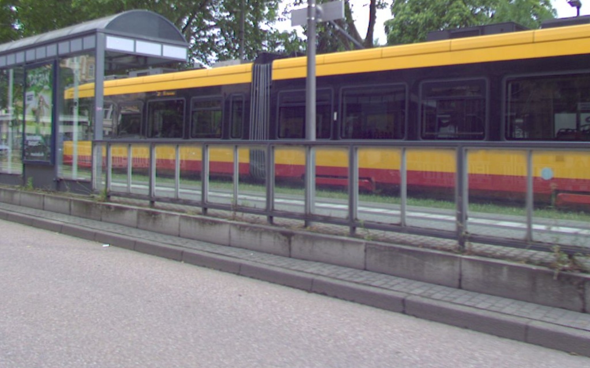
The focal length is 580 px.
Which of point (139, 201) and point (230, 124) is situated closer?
point (139, 201)

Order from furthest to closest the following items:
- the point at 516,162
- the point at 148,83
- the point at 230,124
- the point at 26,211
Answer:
1. the point at 148,83
2. the point at 230,124
3. the point at 516,162
4. the point at 26,211

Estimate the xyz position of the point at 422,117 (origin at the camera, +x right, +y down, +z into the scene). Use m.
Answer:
(2.62, -1.33, 11.70)

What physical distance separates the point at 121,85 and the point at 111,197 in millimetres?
11525

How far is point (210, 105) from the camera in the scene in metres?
20.2

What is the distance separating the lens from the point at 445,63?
1128 centimetres

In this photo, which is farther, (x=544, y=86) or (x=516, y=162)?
(x=544, y=86)

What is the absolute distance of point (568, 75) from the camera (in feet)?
39.1

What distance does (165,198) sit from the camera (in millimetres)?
8471

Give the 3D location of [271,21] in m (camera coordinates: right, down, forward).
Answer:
(-1.48, -9.75, 34.71)

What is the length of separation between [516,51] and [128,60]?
24.5 feet

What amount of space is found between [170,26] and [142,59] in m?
1.44

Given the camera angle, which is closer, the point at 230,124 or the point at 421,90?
the point at 421,90

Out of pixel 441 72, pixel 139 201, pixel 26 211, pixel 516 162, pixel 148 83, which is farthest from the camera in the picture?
pixel 148 83

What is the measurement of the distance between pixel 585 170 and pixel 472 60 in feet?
9.27

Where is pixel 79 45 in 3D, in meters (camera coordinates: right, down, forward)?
(-3.62, -2.27, 9.66)

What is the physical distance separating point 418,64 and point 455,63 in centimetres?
82

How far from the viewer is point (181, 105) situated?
849 inches

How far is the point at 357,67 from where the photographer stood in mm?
12844

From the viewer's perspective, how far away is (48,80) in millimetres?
10378

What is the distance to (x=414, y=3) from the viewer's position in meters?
48.1

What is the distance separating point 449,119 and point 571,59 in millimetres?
3751

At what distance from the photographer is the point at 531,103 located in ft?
40.1
